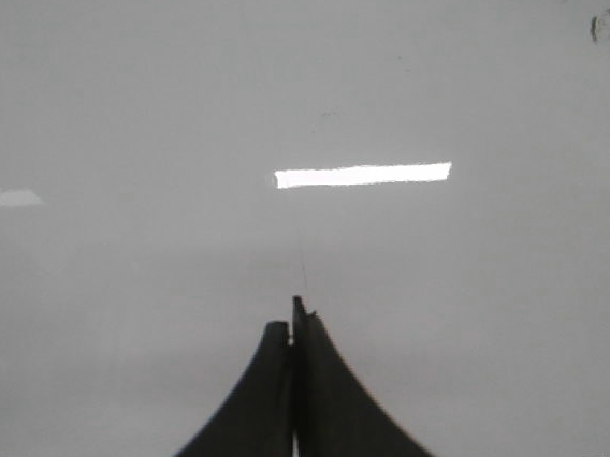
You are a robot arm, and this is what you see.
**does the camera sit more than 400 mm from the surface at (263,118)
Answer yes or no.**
no

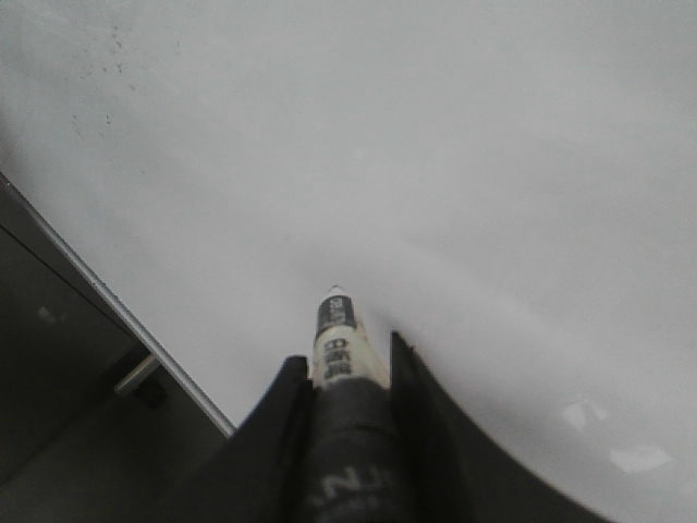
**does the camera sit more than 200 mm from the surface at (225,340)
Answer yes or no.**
yes

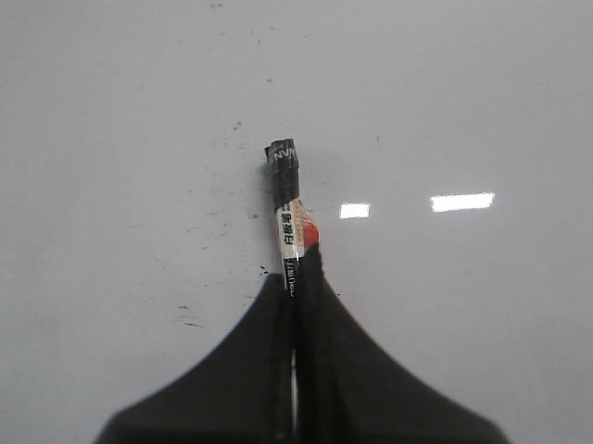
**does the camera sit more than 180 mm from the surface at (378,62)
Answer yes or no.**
yes

